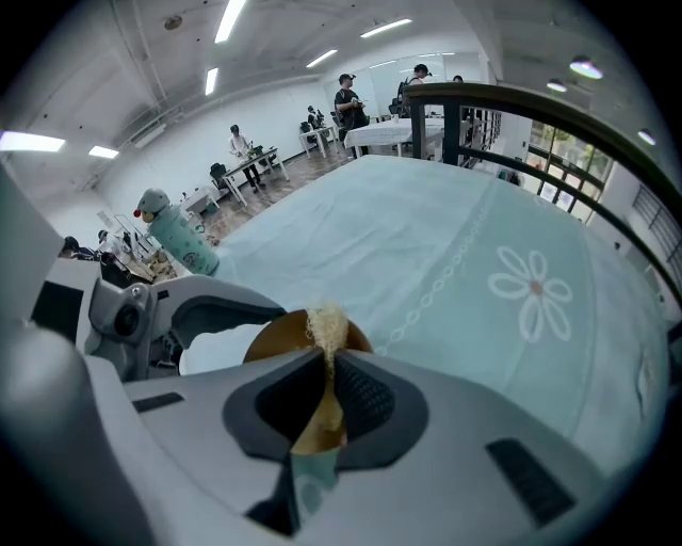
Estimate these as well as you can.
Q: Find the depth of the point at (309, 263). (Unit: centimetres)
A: 26.8
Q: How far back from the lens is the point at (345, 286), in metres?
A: 0.221
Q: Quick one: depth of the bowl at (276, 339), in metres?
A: 0.147
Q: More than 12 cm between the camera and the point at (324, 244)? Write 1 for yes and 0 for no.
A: 1
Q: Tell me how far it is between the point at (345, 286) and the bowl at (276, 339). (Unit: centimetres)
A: 11.4
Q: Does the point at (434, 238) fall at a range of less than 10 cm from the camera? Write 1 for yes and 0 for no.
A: 0
